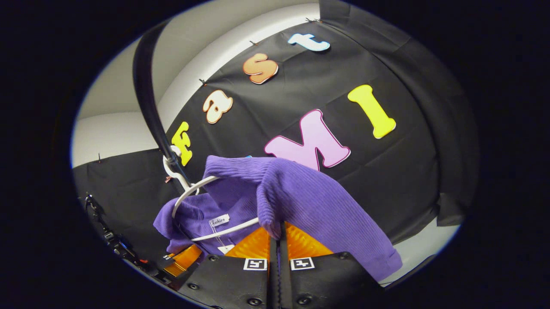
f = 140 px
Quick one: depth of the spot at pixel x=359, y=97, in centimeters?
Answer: around 53.1cm
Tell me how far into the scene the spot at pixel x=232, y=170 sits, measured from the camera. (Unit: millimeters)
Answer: around 144mm
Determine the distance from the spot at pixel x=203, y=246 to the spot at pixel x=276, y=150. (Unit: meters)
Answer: around 0.583m
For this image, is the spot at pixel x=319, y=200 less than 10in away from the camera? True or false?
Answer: true
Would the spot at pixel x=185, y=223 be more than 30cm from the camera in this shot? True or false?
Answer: false
